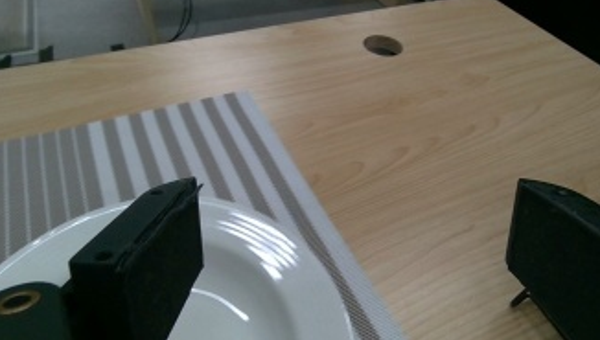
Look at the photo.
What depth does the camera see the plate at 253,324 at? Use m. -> The depth of the plate at 253,324 is 0.238 meters.
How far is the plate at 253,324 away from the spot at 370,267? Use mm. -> The plate at 253,324 and the spot at 370,267 are 92 millimeters apart.
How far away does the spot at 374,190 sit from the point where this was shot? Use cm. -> The spot at 374,190 lies at roughly 32.9 centimeters from the camera.
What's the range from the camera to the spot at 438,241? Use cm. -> From the lens, the spot at 438,241 is about 29.7 centimeters away.
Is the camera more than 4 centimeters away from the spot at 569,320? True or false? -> true
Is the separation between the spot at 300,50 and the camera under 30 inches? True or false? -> true
